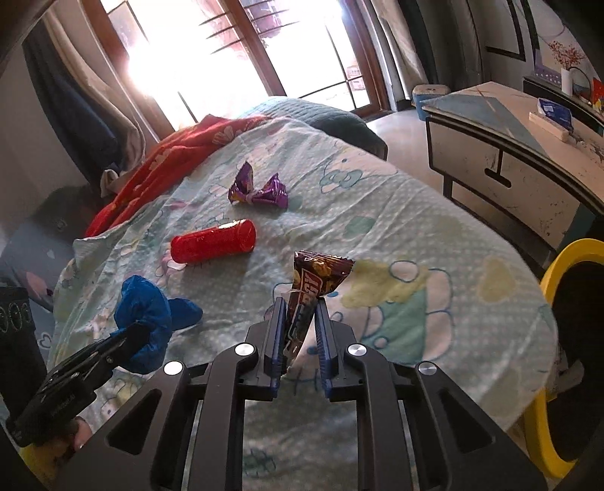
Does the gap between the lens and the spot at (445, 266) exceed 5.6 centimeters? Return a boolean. True
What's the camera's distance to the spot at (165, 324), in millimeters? 141 millimeters
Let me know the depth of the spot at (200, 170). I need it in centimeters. 40.7 centimeters
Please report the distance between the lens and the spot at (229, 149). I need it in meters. 0.406 meters
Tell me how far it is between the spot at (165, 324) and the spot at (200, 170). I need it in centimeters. 35.1 centimeters
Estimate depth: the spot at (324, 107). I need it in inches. 29.3 inches
